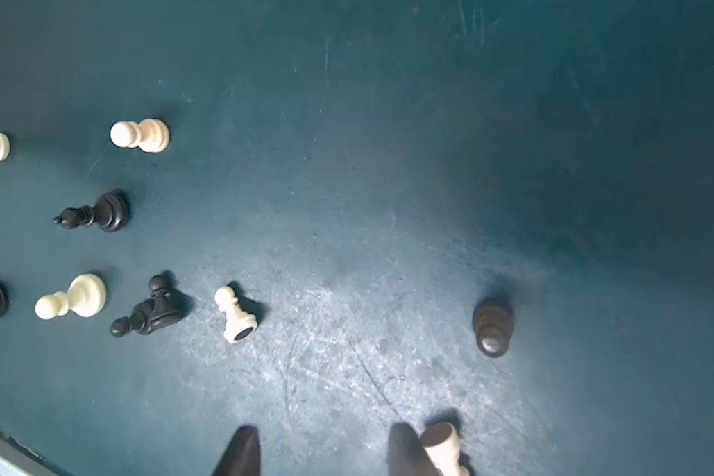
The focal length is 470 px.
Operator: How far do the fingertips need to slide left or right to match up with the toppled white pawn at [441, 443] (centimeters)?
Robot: Best guess: 5.3 cm right.
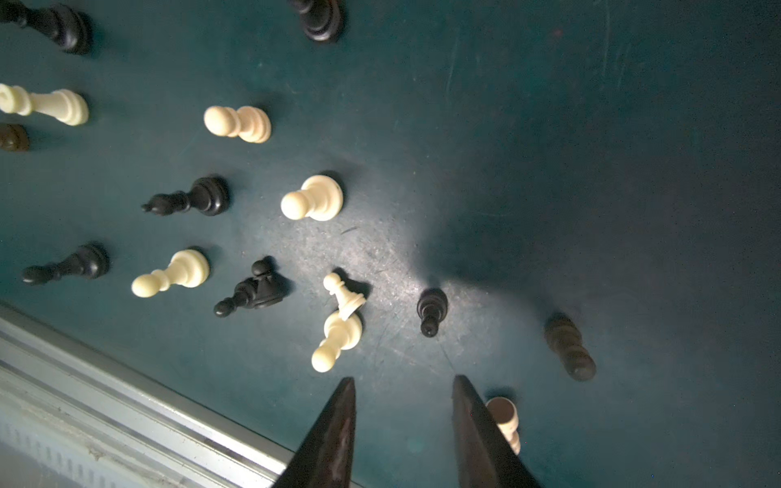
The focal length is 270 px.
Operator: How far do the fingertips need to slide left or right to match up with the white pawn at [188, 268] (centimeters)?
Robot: Best guess: 12.1 cm left.
